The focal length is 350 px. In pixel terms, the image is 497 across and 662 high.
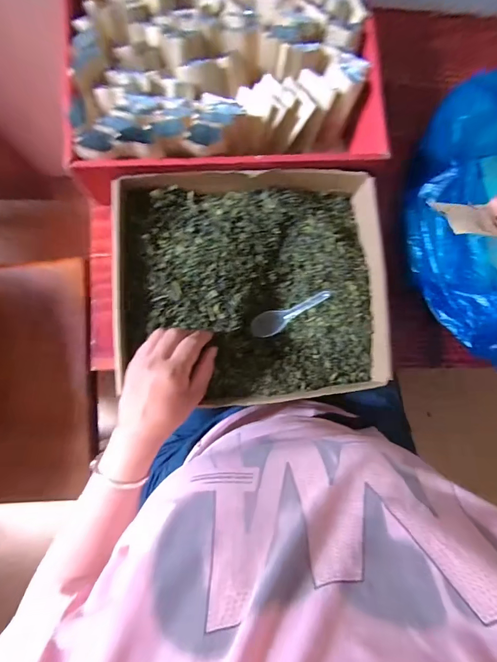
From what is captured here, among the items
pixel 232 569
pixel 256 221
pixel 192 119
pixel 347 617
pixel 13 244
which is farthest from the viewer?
pixel 13 244

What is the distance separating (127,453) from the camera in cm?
35.8

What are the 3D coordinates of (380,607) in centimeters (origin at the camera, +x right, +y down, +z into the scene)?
(7.3, 15.3, 19.2)

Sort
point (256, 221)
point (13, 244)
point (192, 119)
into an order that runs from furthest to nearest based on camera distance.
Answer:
point (13, 244), point (256, 221), point (192, 119)

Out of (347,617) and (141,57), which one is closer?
(347,617)

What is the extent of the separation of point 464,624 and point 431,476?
108 millimetres

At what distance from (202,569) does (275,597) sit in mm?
52

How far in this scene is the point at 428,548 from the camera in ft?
0.72

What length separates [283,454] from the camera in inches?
12.07

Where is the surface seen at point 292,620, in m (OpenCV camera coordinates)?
(0.024, 0.154, 0.185)

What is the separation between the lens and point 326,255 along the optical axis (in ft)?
1.53

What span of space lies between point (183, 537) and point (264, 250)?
13.68 inches

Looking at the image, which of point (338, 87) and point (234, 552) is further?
point (338, 87)

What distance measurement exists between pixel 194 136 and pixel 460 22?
2.797 feet

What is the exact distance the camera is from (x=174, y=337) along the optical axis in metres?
0.37

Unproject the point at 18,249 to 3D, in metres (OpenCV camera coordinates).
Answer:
(-0.845, -0.302, 1.277)

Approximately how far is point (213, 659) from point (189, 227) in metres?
0.42

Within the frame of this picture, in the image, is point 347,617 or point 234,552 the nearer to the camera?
point 347,617

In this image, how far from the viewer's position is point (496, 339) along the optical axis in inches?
16.82

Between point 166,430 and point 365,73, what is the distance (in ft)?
1.65

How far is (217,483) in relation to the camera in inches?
11.10

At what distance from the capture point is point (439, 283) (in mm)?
431

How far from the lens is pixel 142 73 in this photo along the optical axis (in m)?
0.43
